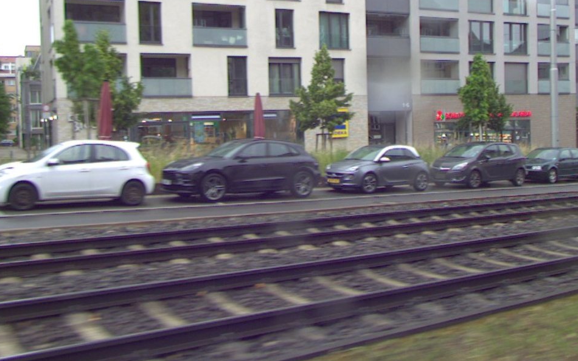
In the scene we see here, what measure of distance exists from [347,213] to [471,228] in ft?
7.52

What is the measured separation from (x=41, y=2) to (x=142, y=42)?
9357mm

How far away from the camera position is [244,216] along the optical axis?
1111cm

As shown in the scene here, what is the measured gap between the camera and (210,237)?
9.38 metres

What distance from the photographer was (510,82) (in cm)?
4538

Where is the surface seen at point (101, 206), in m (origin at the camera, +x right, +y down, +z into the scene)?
(-4.30, 0.56, 13.74)

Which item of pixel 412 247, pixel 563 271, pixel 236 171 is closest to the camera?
pixel 563 271

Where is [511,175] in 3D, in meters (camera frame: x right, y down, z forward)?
(8.36, -0.17, 22.66)

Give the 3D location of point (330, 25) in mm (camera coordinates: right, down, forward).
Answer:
(2733, -9735, 38588)

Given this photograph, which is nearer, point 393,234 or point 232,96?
point 393,234

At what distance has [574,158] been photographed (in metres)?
25.7

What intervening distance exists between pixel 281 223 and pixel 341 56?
97.3 ft

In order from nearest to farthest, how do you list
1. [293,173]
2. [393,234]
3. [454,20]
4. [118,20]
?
1. [393,234]
2. [293,173]
3. [118,20]
4. [454,20]

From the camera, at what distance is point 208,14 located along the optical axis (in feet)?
132

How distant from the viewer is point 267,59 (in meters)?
36.9

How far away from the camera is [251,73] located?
1416 inches

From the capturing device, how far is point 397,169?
19.3m

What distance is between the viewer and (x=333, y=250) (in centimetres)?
809

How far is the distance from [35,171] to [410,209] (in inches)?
322

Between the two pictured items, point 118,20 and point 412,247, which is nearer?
point 412,247

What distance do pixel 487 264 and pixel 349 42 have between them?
32.5m

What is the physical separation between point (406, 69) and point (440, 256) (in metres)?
34.8

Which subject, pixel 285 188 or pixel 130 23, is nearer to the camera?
pixel 285 188
